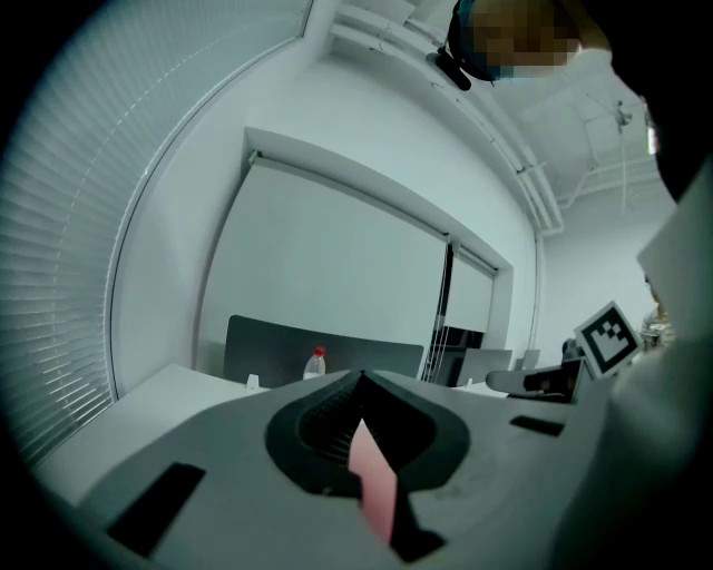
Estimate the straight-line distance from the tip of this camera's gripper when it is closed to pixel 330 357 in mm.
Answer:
524

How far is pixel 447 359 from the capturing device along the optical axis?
1.271 meters

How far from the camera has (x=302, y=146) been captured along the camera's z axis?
63.5cm

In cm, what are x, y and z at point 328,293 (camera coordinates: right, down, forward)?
(-14.2, 4.1, 76.7)

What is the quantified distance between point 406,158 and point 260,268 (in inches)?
38.84

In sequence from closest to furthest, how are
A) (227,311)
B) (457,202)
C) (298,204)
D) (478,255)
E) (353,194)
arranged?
(227,311)
(298,204)
(353,194)
(457,202)
(478,255)

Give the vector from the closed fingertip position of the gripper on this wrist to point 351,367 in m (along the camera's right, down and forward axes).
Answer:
(-0.036, 0.267, 0.492)

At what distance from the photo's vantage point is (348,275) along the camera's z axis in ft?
2.656

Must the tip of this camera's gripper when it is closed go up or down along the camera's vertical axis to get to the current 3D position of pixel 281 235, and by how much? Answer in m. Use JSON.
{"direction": "up", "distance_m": 0.276}

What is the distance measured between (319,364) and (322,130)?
1.019 metres

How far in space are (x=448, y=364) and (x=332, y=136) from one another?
1.814 meters

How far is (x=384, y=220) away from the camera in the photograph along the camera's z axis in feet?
2.999

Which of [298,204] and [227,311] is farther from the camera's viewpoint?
[298,204]

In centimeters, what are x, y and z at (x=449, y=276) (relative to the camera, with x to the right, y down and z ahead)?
(68.0, -5.9, 116.7)

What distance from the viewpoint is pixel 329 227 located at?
0.789 meters

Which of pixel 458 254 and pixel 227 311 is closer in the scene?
pixel 227 311

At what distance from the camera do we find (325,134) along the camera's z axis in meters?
0.652

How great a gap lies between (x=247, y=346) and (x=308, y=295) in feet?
1.086

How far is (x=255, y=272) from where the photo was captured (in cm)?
65.5

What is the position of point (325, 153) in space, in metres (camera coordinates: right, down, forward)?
(-0.156, -0.625, 0.668)

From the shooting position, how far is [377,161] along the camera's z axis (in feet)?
2.446

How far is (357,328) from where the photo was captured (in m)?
0.808

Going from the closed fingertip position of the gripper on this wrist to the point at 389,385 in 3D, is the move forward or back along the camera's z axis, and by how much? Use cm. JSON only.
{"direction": "back", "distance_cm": 2.6}

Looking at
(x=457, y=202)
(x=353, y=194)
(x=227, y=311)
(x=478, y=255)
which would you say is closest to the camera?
(x=227, y=311)

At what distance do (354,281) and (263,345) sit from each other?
492 millimetres

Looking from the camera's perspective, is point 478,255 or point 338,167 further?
point 478,255

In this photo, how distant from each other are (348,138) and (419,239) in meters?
0.707
